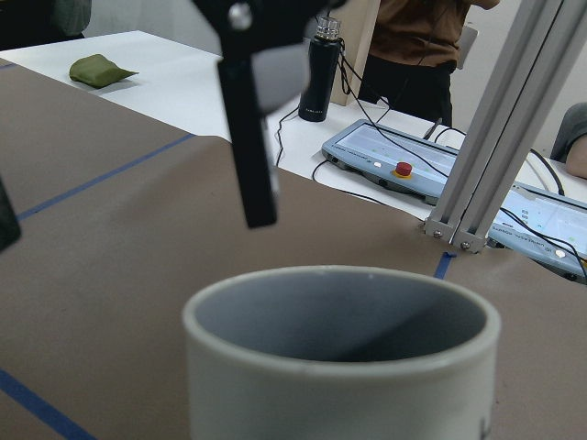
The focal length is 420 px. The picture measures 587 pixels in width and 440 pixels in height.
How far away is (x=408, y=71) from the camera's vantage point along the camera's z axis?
1.28 metres

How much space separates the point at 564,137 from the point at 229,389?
122.0 centimetres

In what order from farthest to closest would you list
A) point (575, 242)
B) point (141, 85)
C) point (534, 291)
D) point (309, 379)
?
point (141, 85) > point (575, 242) > point (534, 291) > point (309, 379)

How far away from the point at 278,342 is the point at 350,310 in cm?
2.8

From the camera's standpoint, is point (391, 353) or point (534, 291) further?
point (534, 291)

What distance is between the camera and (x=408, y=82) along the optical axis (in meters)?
1.29

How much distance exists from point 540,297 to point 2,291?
519 mm

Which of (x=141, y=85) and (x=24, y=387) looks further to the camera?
(x=141, y=85)

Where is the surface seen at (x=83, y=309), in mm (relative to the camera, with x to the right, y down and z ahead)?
(-175, 76, 352)

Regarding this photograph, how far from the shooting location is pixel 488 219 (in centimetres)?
47.5

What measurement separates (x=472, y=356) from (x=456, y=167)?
15.47 inches

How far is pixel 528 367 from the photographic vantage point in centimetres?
37.1

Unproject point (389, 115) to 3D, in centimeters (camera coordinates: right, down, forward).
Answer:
(24.7, -26.5, 109.3)

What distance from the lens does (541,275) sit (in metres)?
0.48

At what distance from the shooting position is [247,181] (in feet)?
0.78

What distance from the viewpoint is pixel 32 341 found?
1.050 feet

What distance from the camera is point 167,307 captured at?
14.43 inches

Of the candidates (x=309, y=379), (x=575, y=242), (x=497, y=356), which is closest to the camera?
(x=309, y=379)

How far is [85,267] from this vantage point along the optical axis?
1.281ft

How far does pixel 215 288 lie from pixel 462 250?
0.43 m

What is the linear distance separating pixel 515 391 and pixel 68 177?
0.52m

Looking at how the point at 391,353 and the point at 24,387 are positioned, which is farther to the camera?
the point at 24,387

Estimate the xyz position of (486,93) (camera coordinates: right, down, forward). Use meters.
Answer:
(0.188, -0.122, 0.412)
